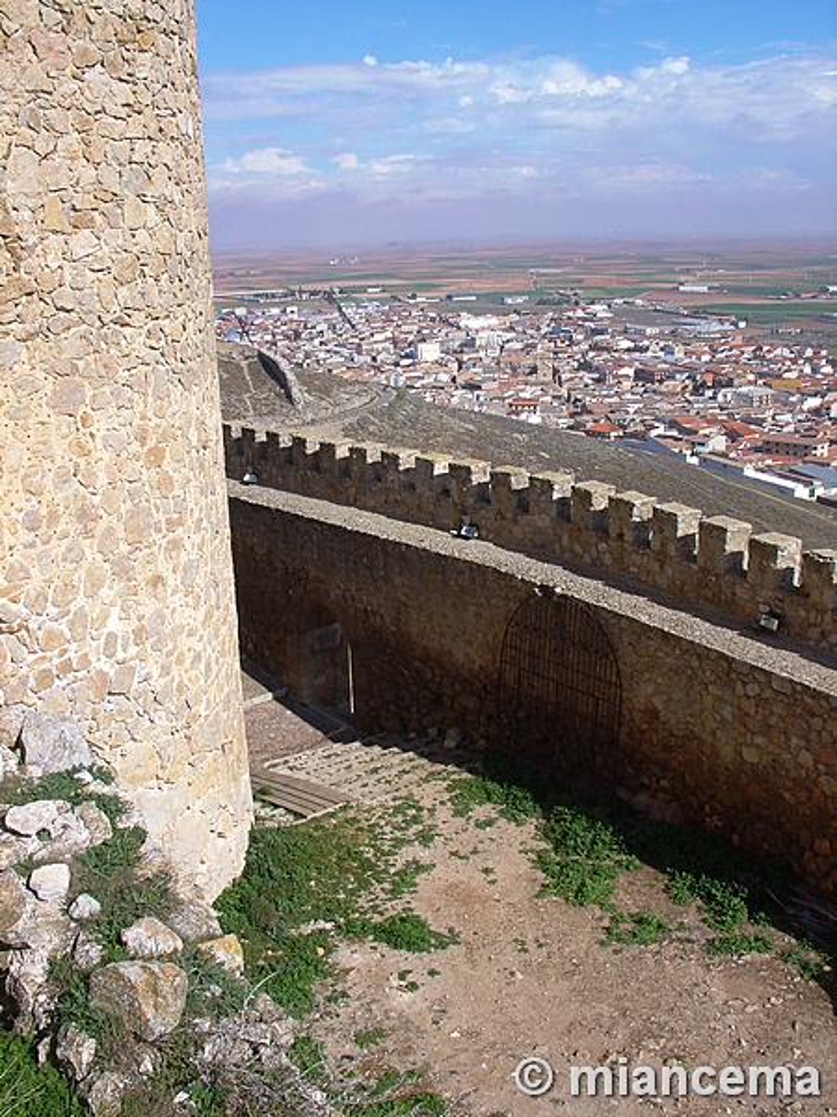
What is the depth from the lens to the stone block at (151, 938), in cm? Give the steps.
Edge pixels: (120, 939), (182, 940)
Actual span across the view ≈ 21.5 cm
Apparent span = sqrt((182 - 120)^2 + (940 - 939)^2) = 62 px
Focal length ≈ 1120 px
Distance from the camera = focal length * actual span / apparent span = 1120 * 21.5 / 62 = 388.4 cm
